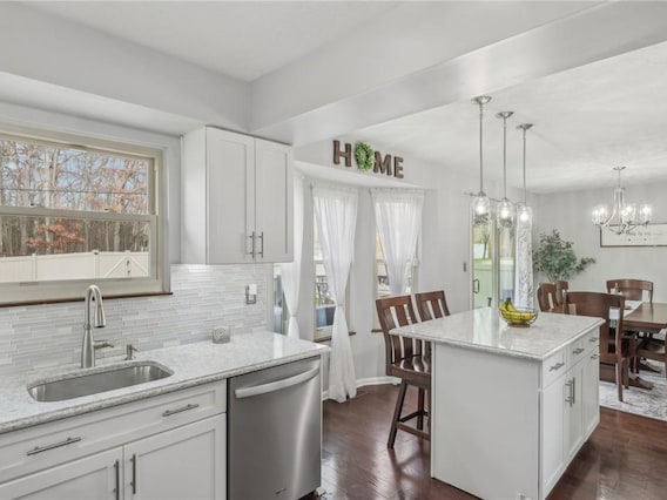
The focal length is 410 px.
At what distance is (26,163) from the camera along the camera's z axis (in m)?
2.14

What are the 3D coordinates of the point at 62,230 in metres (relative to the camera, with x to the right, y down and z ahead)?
(-1.47, -0.11, 2.23)

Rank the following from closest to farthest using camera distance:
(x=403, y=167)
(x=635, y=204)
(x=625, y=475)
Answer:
(x=625, y=475)
(x=403, y=167)
(x=635, y=204)

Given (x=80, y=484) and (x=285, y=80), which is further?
(x=285, y=80)

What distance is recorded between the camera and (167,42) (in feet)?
6.81

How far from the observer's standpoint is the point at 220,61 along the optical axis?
7.50ft

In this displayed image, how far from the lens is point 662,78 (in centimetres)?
246

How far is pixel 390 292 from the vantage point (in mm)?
4544

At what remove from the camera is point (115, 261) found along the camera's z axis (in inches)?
95.3

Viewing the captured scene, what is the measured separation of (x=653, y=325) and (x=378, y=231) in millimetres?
2810

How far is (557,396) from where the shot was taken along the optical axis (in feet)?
7.97

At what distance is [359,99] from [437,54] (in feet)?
1.49

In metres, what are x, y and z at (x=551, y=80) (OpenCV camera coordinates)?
(1.34, -1.05, 2.51)

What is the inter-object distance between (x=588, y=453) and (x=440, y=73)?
2916 mm

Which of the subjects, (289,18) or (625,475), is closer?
(289,18)

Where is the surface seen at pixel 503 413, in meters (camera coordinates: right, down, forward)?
(0.98, 0.95, 2.35)

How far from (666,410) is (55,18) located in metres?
5.31

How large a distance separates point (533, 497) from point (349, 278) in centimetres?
259

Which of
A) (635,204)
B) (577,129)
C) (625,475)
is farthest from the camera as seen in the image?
(635,204)

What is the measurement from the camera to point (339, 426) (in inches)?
135

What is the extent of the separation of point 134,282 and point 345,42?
1804mm

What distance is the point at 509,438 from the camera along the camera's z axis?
7.64 ft
